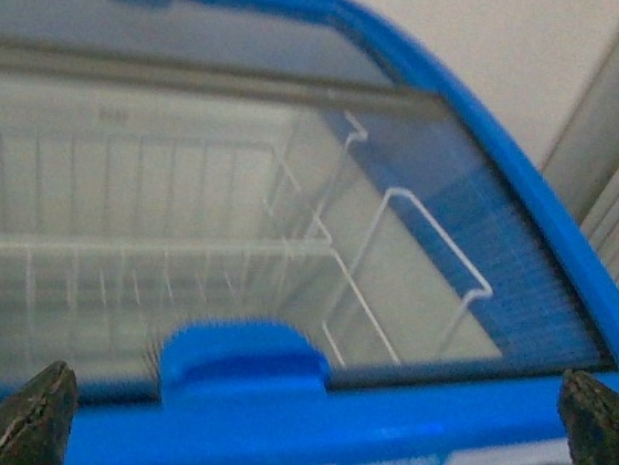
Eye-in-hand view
Give the depth of the fridge at (385, 427) relative to the camera. Report lengths in cm. Just the number. -> 28
What's the additional depth of the spot at pixel (268, 227) compared with the spot at pixel (592, 326)? Report lengths in cm. Just the number. -> 40
Estimate the distance from the camera to the spot at pixel (473, 175). Report lengths in cm. Just the number. -> 50
Can you tell how much farther the camera is from the spot at pixel (115, 155) than from the spot at pixel (356, 273)? Report lengths in cm. Just the number. -> 10
Farther one, the spot at pixel (480, 436) or the spot at pixel (63, 198)? -> spot at pixel (63, 198)
